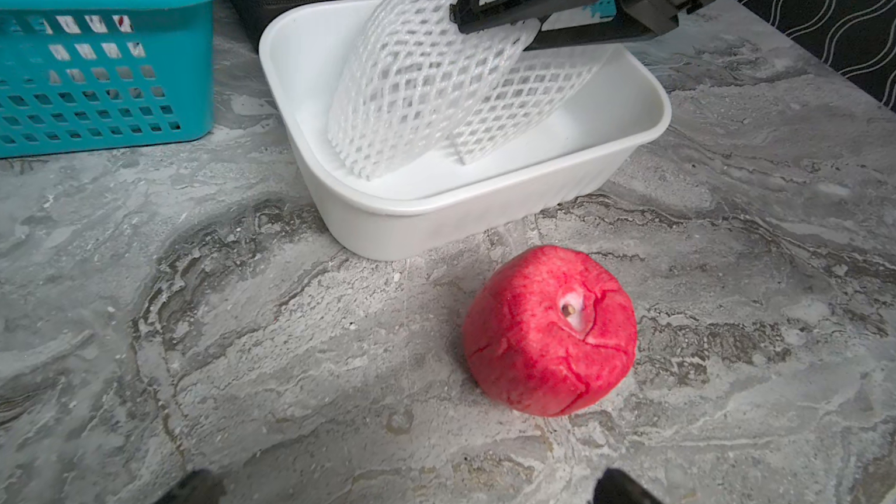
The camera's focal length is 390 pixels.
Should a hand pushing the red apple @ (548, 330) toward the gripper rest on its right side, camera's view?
yes
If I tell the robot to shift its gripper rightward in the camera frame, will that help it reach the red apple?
yes
